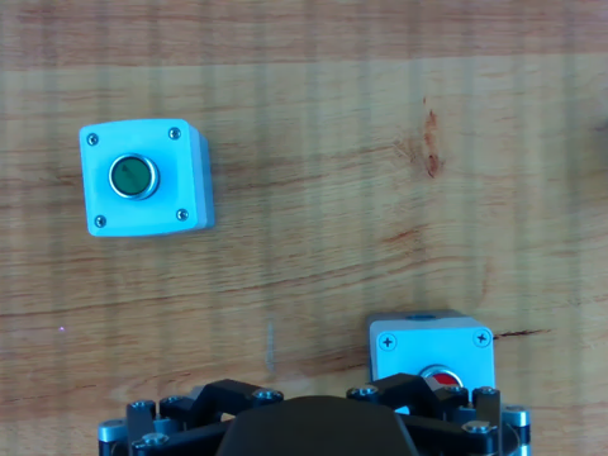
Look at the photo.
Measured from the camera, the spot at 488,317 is 448 mm away.
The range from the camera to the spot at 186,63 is 450 mm.
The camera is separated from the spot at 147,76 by 450 mm.
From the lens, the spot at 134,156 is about 367 mm away.
